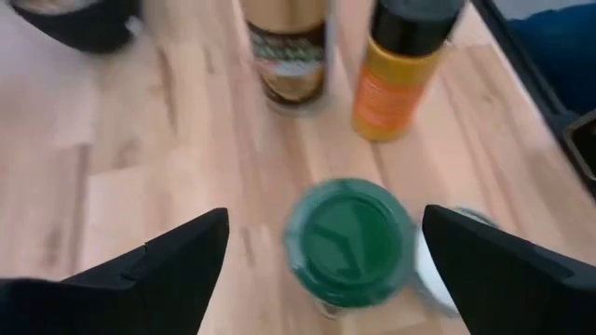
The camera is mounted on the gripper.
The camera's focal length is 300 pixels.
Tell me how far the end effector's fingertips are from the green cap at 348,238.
1.0 cm.
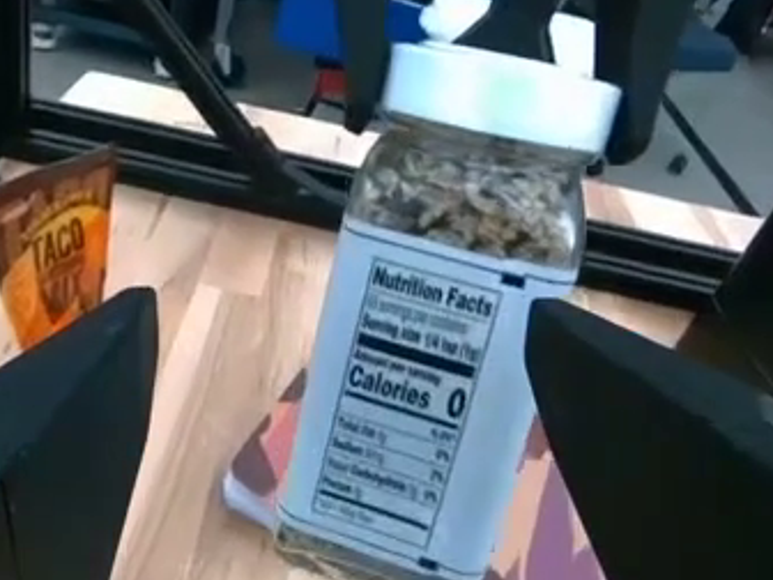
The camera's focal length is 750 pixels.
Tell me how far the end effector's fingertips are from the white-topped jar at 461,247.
3.0 cm.
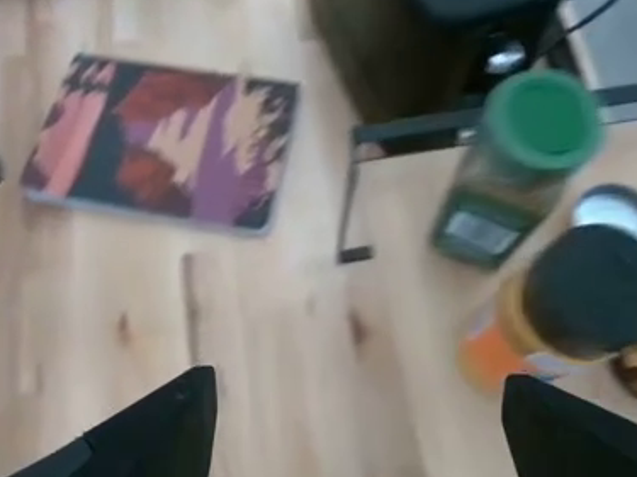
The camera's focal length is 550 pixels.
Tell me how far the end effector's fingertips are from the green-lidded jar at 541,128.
14.9 cm.
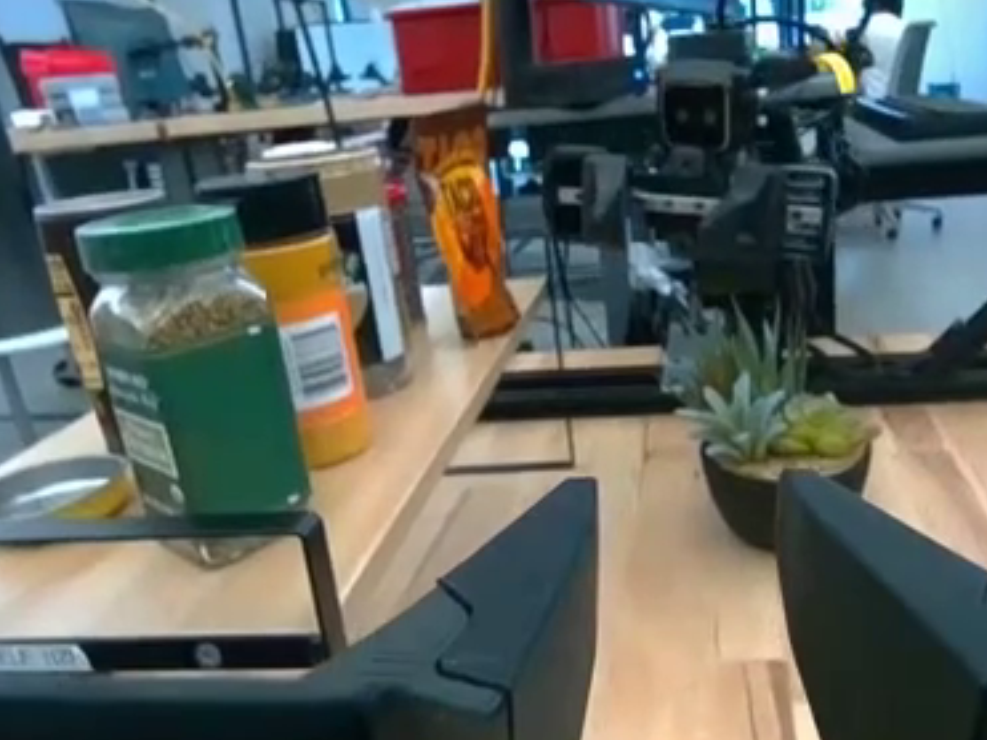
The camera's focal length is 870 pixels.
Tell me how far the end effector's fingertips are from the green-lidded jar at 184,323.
19.6 cm.
